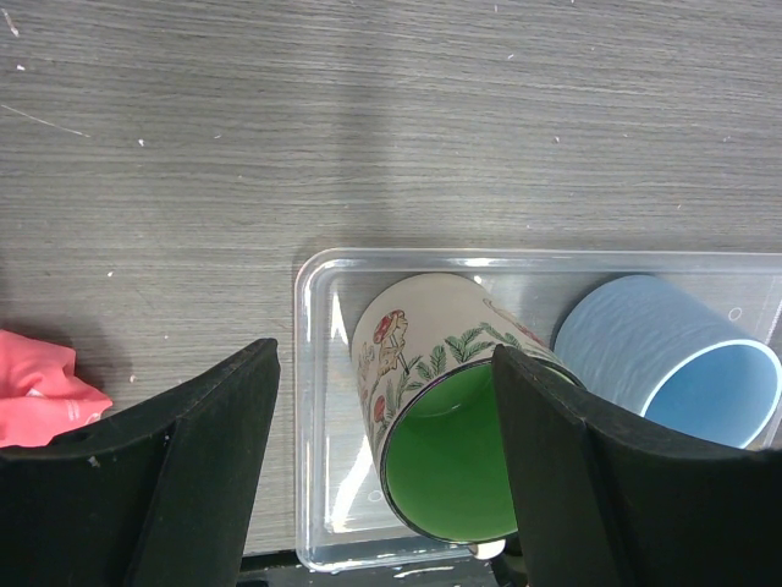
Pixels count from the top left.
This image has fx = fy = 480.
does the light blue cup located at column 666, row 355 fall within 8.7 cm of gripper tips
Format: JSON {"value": false}
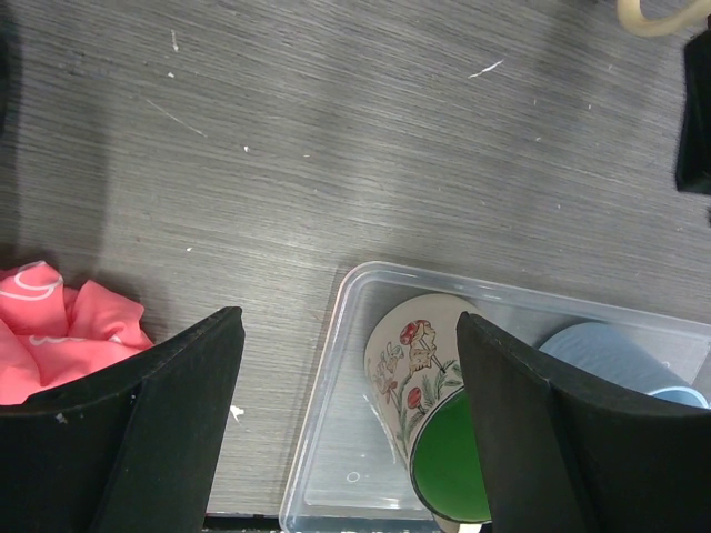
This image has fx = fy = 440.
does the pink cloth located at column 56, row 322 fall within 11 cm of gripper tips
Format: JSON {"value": false}
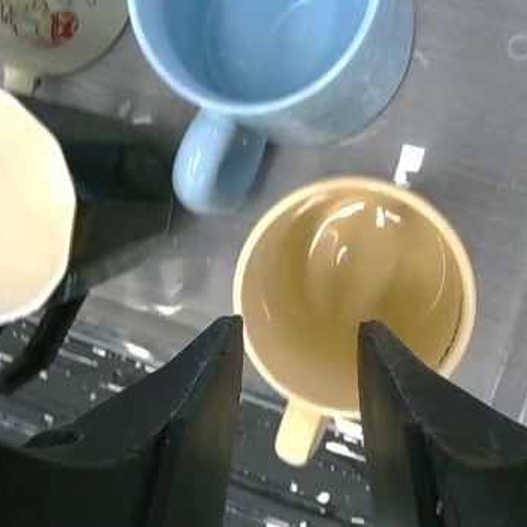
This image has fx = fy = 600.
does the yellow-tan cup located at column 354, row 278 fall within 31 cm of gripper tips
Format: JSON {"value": true}
